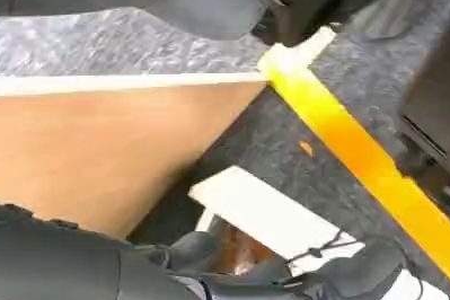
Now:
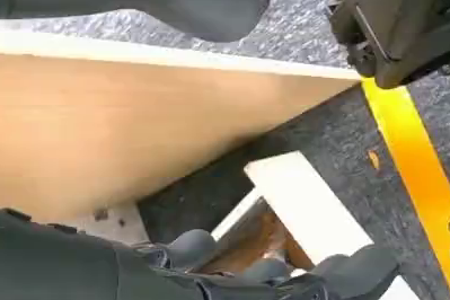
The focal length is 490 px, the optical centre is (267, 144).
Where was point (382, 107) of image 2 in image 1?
[297, 97]
